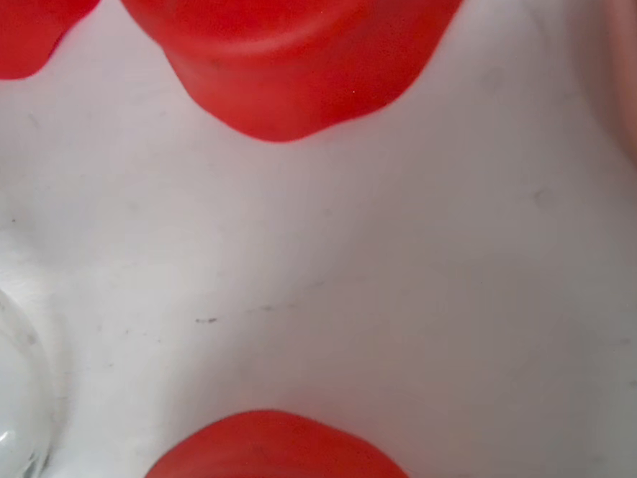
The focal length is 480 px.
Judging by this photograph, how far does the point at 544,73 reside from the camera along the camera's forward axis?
3.93 inches

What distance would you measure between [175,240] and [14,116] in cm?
5.9

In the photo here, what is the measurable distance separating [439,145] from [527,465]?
6.0 cm

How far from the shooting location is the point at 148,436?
110 millimetres

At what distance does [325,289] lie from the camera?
0.105m

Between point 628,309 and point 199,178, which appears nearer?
point 628,309

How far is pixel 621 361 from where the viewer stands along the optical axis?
0.303ft

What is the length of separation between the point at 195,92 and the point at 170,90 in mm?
14

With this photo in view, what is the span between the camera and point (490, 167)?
10.0 cm

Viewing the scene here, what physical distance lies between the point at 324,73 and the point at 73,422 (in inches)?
3.88

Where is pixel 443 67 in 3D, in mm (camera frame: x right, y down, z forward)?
(24, -31, 104)

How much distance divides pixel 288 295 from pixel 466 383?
40 mm

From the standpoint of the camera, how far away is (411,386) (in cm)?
9.9

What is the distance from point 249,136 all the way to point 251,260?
26mm

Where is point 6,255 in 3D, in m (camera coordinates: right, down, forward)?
(-0.085, 0.004, 0.124)

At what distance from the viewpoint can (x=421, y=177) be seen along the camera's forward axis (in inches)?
4.05

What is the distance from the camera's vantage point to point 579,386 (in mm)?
93

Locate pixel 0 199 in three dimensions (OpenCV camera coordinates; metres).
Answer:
(-0.087, -0.010, 0.126)

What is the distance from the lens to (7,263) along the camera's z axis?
123 mm
